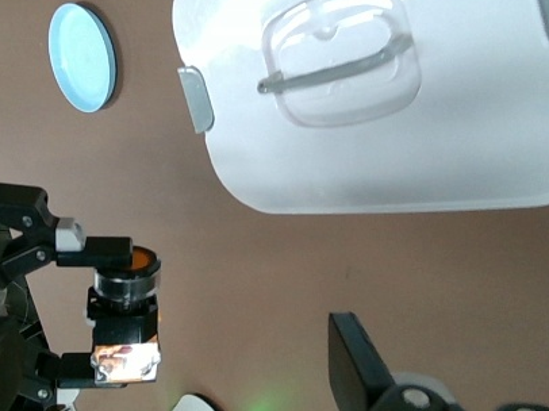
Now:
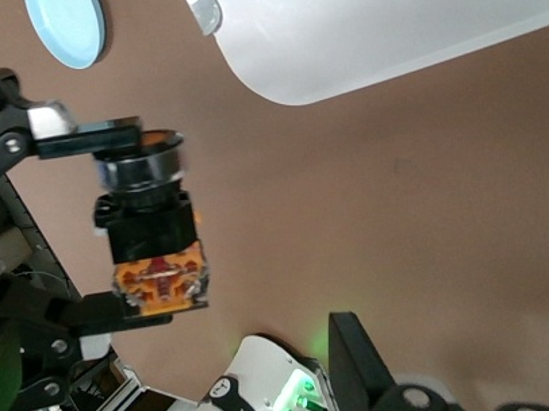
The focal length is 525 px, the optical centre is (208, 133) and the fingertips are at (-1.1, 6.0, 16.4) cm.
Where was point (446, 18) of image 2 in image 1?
[397, 180]
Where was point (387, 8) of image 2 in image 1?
[350, 158]
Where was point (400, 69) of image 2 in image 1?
[359, 209]
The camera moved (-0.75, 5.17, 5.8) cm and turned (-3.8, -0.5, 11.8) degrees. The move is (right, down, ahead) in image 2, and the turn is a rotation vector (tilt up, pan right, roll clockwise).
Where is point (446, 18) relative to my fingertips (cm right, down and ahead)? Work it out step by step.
In image 1: (397, 180)
Lens distortion: small
Corrected for the turn = (397, 180) rotated by (3.8, 0.5, -11.8) degrees = (404, 105)
Disparity in y = 105 - 18 = 87 px
Pixels from centre = 105 - 133 = -28 px
Depth = (focal length * move down - pixels from centre * move ahead) / disparity = (525 * 5.17 - (-28) * 5.8) / 87 = (2714.25 - (-162.4)) / 87 = 2876.65 / 87 = 33.1 cm
Right of the camera ≈ 15.1 cm
Down from the camera ≈ -7.3 cm
From the fingertips = (right, down, depth) - fingertips = (15.1, -7.3, 33.1) - (-1.1, 6.0, 16.4) = (16.2, -13.3, 16.7) cm
Between the fingers? no
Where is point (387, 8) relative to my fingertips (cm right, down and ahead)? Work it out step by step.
In image 1: (350, 158)
Lens distortion: small
Corrected for the turn = (350, 158) rotated by (3.8, 0.5, -11.8) degrees = (354, 93)
Disparity in y = 93 - 8 = 85 px
Pixels from centre = 93 - 133 = -40 px
Depth = (focal length * move down - pixels from centre * move ahead) / disparity = (525 * 5.17 - (-40) * 5.8) / 85 = (2714.25 - (-232)) / 85 = 2946.25 / 85 = 34.7 cm
Right of the camera = (x - centre x) * depth / focal length = (387 - 208) * 34.7 / 525 = 11.8 cm
Down from the camera = (y - centre y) * depth / focal length = (8 - 133) * 34.7 / 525 = -8.3 cm
From the fingertips = (right, down, depth) - fingertips = (11.8, -8.3, 34.7) - (-1.1, 6.0, 16.4) = (12.9, -14.3, 18.3) cm
Between the fingers? no
